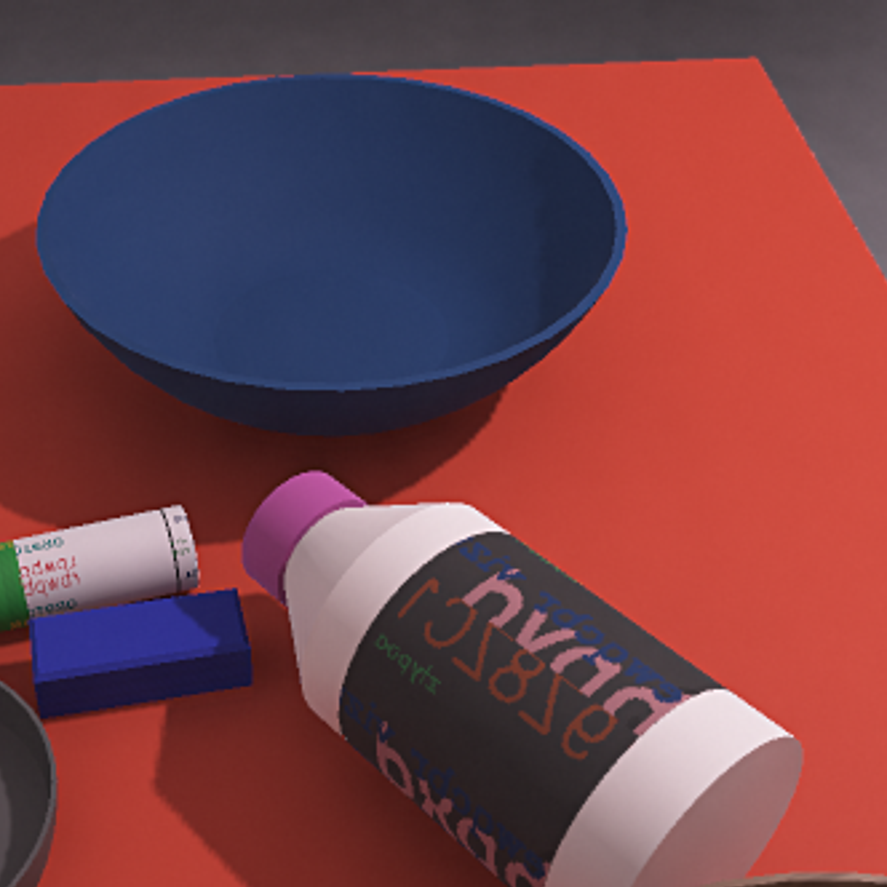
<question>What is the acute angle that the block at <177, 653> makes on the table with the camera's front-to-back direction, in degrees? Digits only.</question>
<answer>73</answer>
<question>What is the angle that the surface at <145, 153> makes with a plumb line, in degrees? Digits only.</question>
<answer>27</answer>
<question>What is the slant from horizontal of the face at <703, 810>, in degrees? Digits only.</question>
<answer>89</answer>
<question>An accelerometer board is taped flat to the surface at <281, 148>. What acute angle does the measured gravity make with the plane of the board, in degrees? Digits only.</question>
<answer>34</answer>
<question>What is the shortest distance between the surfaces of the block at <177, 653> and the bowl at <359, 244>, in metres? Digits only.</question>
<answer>0.046</answer>
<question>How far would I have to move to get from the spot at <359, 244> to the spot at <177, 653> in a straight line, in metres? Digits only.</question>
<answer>0.187</answer>
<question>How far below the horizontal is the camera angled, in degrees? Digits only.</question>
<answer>40</answer>
